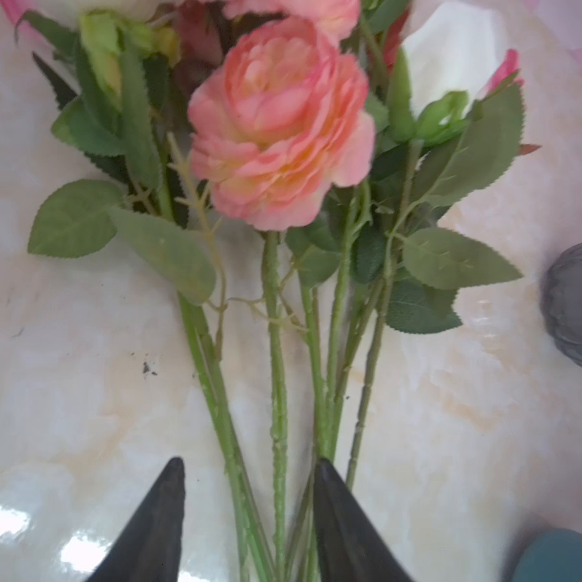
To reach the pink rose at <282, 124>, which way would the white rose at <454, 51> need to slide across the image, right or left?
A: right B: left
B
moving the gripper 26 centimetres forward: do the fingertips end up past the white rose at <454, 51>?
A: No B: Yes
B
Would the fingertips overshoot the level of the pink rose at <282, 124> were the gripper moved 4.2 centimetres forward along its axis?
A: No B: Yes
A
